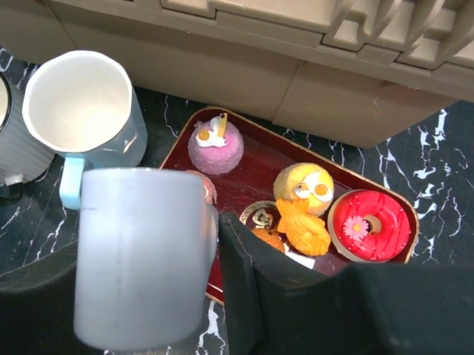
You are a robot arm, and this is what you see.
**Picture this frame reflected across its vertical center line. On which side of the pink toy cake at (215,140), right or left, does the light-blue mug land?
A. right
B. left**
A. right

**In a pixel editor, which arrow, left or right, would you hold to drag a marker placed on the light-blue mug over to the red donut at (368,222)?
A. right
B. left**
A. right

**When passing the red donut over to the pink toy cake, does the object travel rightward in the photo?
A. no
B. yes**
A. no

